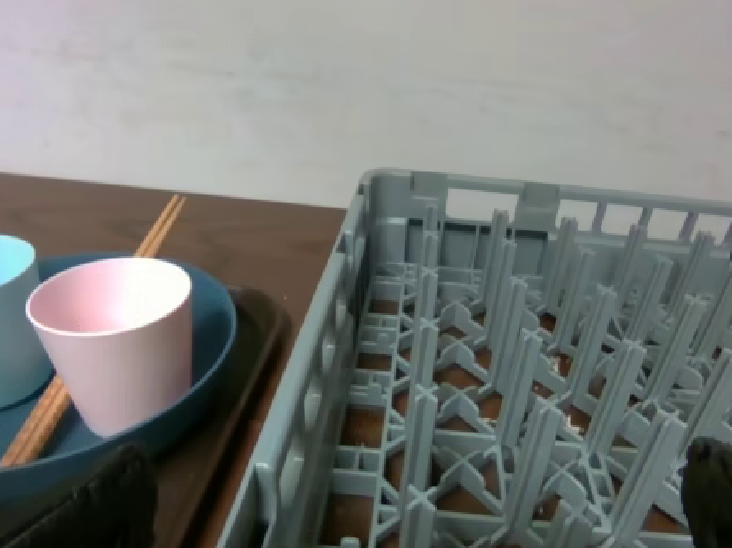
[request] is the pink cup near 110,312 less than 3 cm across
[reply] no
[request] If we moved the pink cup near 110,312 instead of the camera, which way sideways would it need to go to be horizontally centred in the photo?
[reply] right
